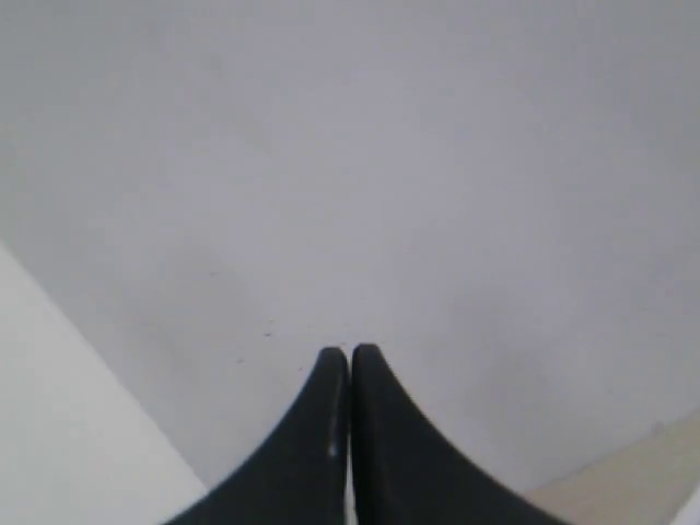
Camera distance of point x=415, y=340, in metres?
Somewhere near 0.682 m.
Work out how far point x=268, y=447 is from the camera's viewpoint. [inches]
3.1 in or so.
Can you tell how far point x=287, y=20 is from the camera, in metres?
Somewhere near 0.593 m.
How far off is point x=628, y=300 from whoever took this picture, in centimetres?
60.4 cm or so.
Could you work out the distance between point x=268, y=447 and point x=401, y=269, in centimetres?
The distance is about 56.3 cm.
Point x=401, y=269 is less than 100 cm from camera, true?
yep
